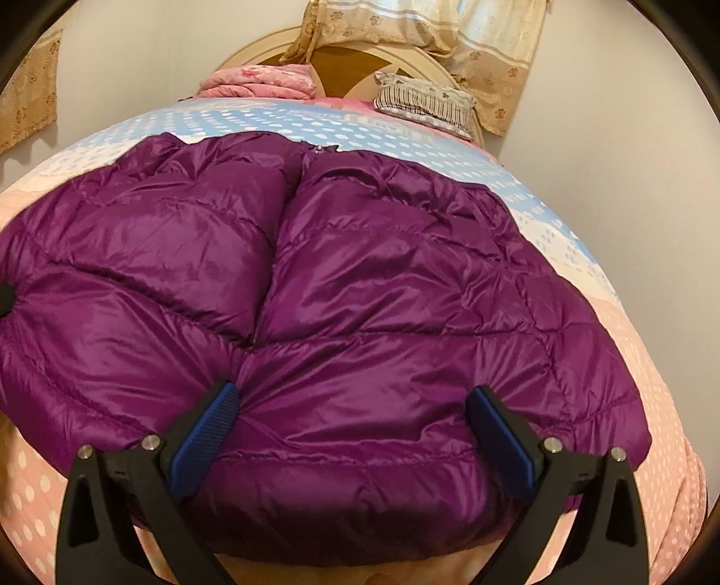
The purple quilted puffer jacket at <361, 292> appears at a camera distance of 117 mm.
Measured from the camera, the spot at <497, 96> sits behind the spot at <234, 89> by 267 mm.
For the spot at <441, 216> versus the spot at <263, 494>, the deeper object is the spot at <441, 216>.
